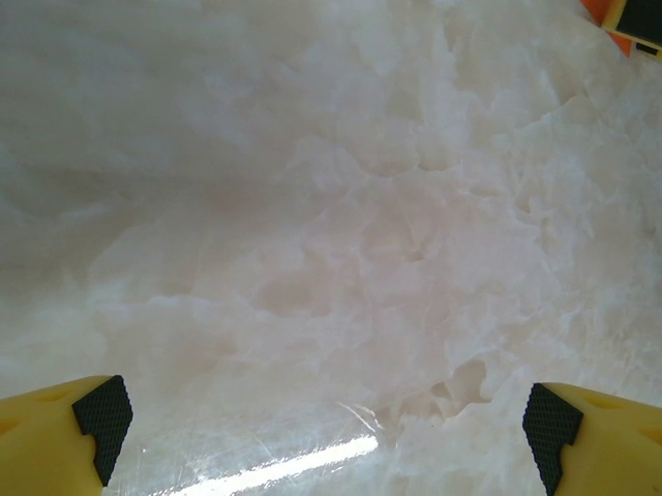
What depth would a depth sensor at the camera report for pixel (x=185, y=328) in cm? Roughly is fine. About 15 cm.
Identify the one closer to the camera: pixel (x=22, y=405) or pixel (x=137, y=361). Pixel (x=22, y=405) is nearer.
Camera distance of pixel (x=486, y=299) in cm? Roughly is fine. 22 cm, roughly.
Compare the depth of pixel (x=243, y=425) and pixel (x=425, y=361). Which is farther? Pixel (x=425, y=361), by depth.
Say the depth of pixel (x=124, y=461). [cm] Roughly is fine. 14 cm from the camera.
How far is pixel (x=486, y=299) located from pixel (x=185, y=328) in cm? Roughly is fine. About 16 cm, straight-line.
